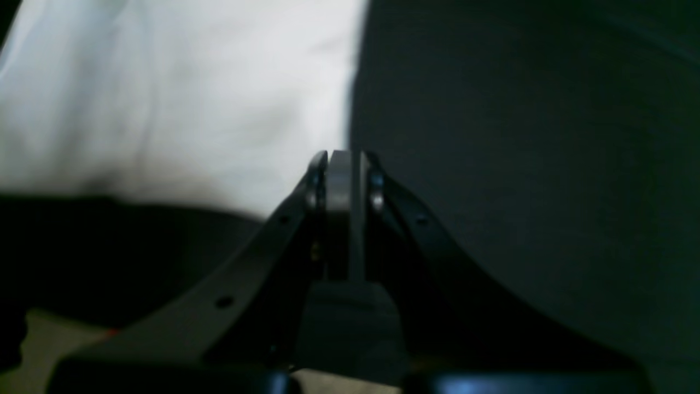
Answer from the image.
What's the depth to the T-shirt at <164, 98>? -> Around 0.193 m
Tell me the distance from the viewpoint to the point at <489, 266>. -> Around 0.213 m
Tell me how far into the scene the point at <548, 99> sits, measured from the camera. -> Around 0.204 m
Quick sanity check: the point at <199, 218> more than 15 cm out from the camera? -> Yes
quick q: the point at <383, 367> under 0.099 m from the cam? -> No
